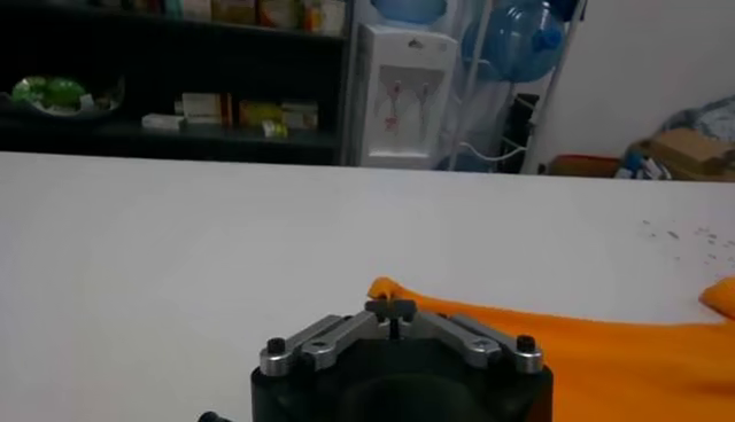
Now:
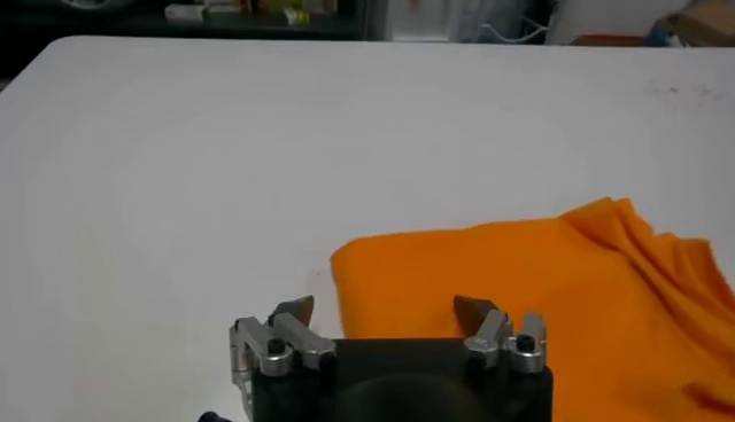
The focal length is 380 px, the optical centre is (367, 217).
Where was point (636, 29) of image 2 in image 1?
[612, 150]
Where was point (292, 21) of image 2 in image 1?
[269, 133]
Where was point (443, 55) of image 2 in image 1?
[395, 184]
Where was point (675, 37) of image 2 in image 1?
[651, 160]
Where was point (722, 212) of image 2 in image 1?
out of view
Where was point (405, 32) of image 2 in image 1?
[383, 148]
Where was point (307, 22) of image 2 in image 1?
[284, 134]
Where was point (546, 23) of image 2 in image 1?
[524, 144]
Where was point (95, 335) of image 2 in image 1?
out of view
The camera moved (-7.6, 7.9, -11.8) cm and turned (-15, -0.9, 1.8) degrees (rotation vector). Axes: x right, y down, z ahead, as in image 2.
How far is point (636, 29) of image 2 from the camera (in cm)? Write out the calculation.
Same point in image 1: (612, 150)
Lens distortion: small
With the camera's turn undone = (612, 150) rotated by (15, 0.9, -1.8) degrees = (639, 29)
Parallax in x = 639 - 636 = 3 px, too small to triangulate
Depth ≈ 196.2 cm
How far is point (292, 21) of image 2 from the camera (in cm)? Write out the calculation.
Same point in image 1: (269, 133)
Lens distortion: small
With the camera's turn undone = (269, 133) rotated by (15, 0.9, -1.8) degrees = (262, 24)
Parallax in x = 262 - 292 = -30 px
Pixels from centre = 262 - 367 = -105 px
Depth = (focal length · move right - pixels from centre · move ahead) / parallax = (380 · (-7.6) - (-105) · (-11.8)) / (-30) = (-2888 - 1239) / (-30) = -4127 / (-30) = 137.6 cm
